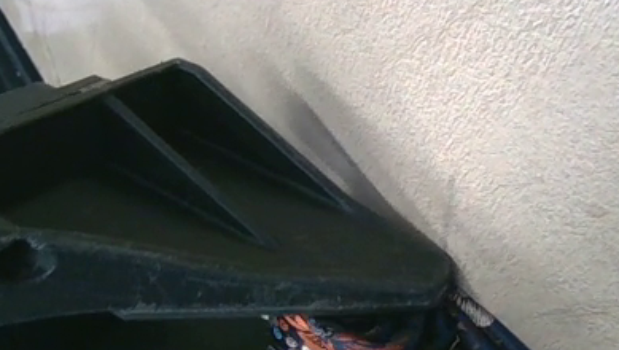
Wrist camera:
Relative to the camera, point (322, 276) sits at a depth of 5.3 in.
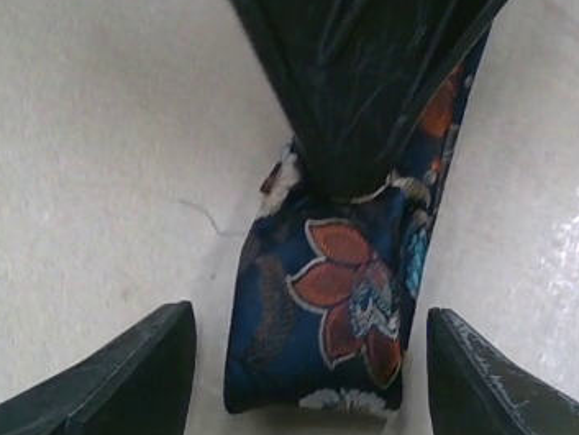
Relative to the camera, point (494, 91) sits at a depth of 7.1 in.
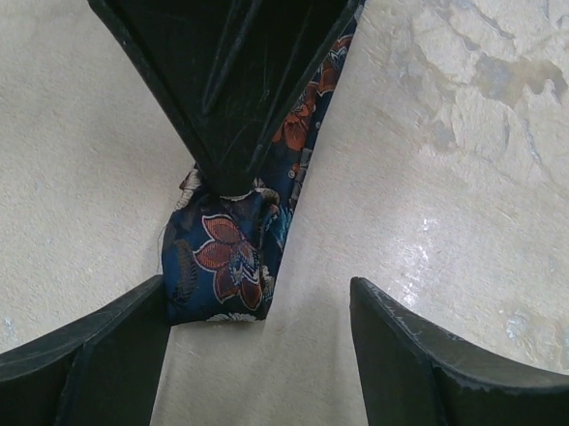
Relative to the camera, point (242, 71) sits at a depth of 4.6 in.
